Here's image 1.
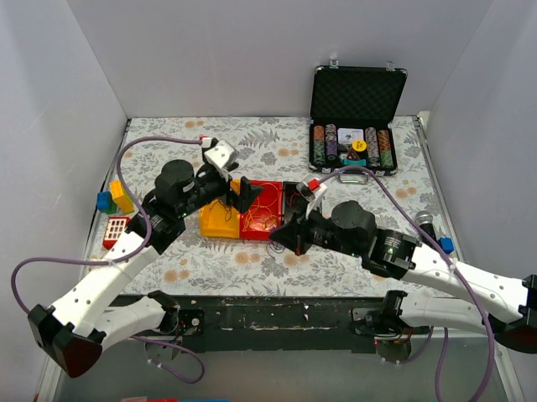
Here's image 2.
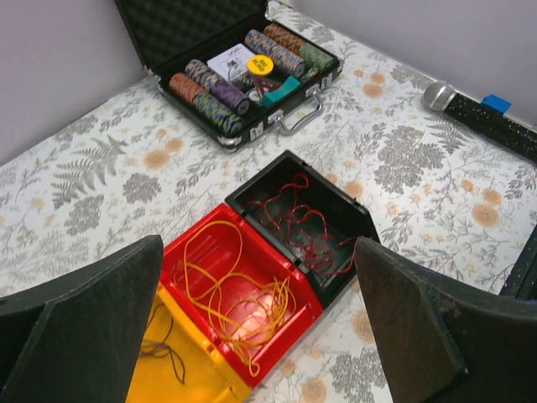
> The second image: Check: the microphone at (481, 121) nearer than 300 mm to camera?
no
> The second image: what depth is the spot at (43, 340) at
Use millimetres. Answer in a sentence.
That's 69 mm.
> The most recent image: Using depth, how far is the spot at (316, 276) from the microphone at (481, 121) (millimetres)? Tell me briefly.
Around 404 mm.
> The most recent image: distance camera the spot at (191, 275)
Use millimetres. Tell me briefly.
434 mm.
